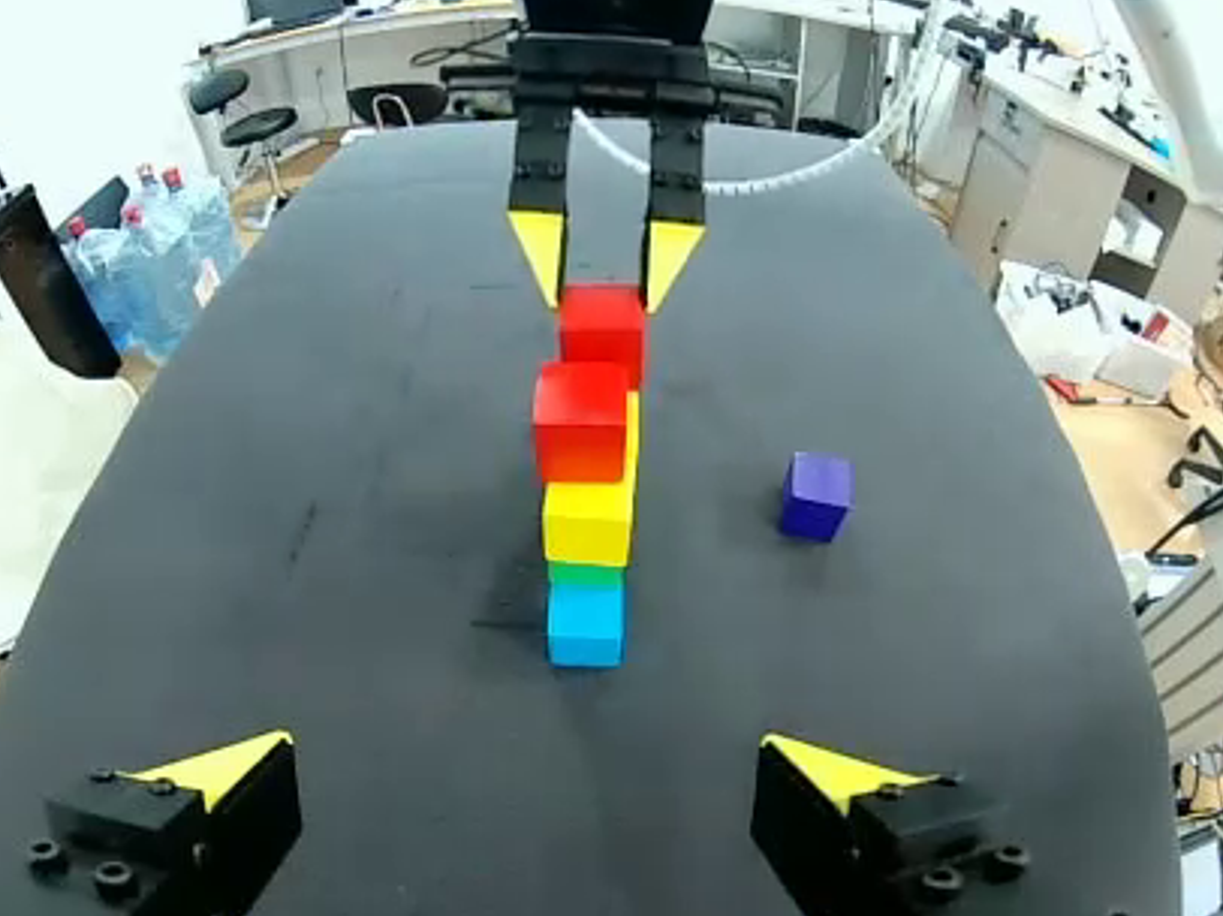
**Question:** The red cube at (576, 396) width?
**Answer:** Something like 28 mm.

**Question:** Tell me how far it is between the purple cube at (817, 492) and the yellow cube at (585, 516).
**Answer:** Just about 138 mm.

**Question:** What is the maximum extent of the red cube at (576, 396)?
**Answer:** Roughly 40 mm.

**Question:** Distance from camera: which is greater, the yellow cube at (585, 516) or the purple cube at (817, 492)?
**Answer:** The purple cube sits farther back.

